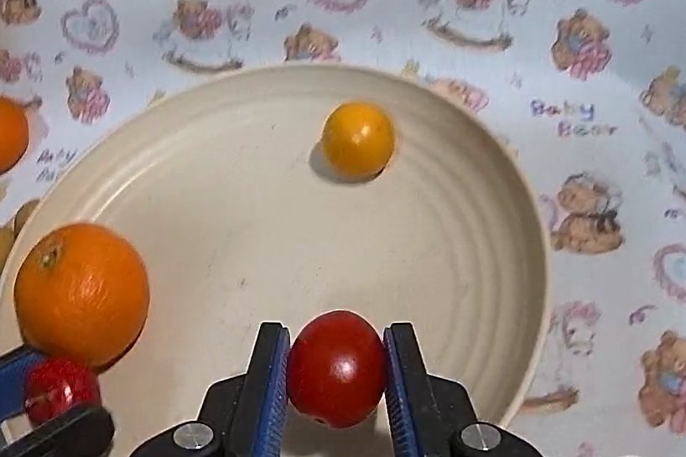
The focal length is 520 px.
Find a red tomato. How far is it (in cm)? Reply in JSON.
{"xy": [337, 356], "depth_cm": 11.0}
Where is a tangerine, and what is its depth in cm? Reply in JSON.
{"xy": [81, 288], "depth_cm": 14.5}
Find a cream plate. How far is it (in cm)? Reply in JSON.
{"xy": [216, 182], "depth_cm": 20.9}
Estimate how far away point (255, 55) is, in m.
0.246
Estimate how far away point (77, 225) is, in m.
0.159
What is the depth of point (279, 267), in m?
0.179
